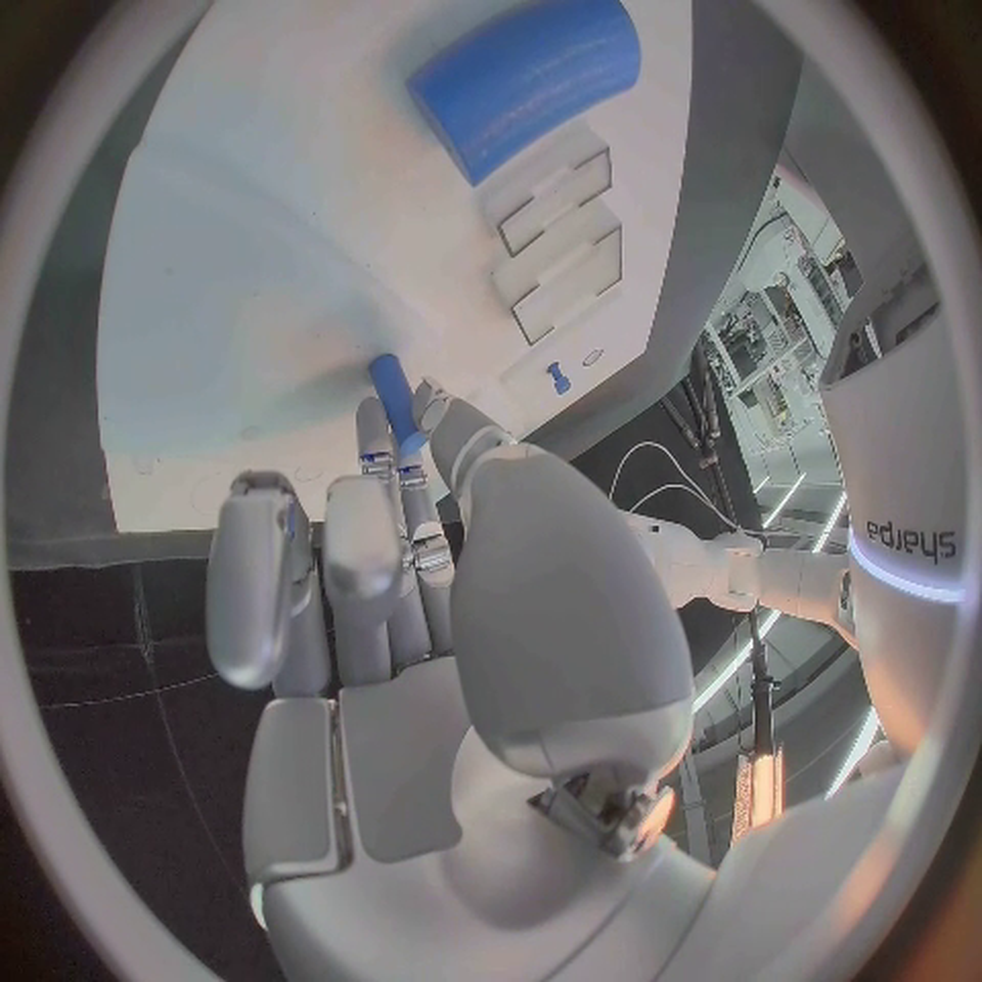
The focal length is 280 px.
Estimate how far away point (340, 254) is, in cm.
8.2
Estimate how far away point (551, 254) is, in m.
0.109
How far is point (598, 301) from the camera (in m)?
0.174
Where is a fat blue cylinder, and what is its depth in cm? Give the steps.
Location: (393, 389)
Edges: (381, 356), (415, 450)
Span in the image = sqrt((415 - 381)^2 + (450 - 356)^2) = 100 px
True span: about 4.3 cm
Depth = focal length * true span / span in the image = 280 * 4.3 / 100 = 12.0 cm
